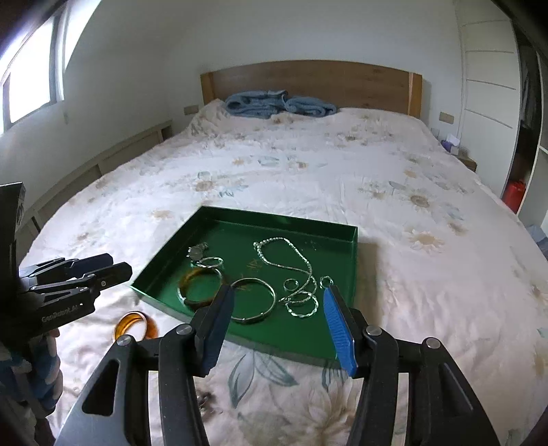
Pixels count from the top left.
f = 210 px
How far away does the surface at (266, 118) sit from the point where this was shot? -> 48.5 inches
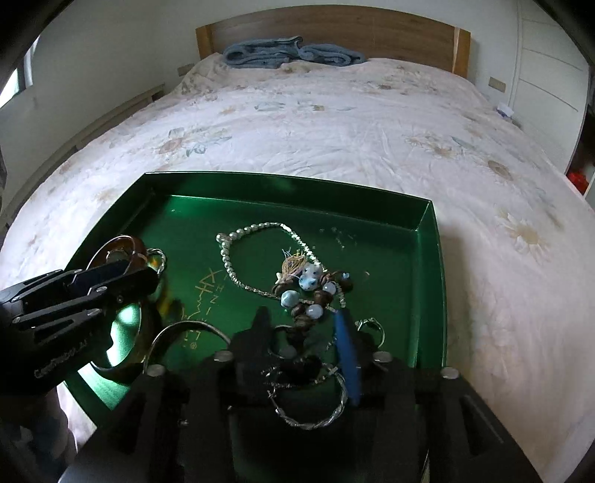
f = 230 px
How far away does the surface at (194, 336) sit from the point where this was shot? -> 5.0 inches
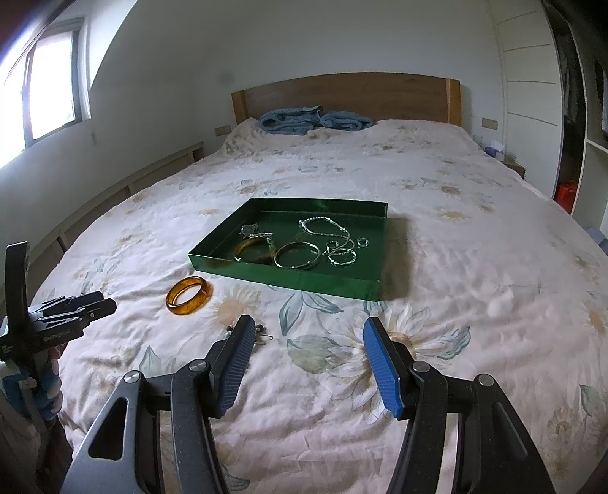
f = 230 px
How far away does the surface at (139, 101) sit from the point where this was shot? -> 43.7 inches
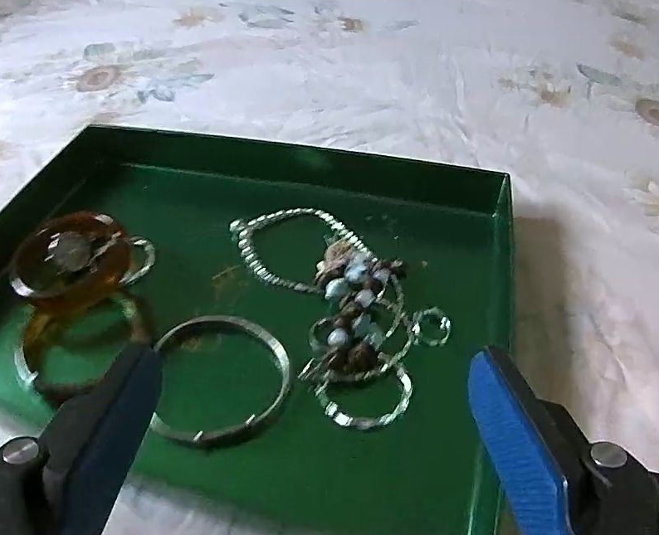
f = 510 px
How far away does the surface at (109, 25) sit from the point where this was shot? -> 24.1 inches
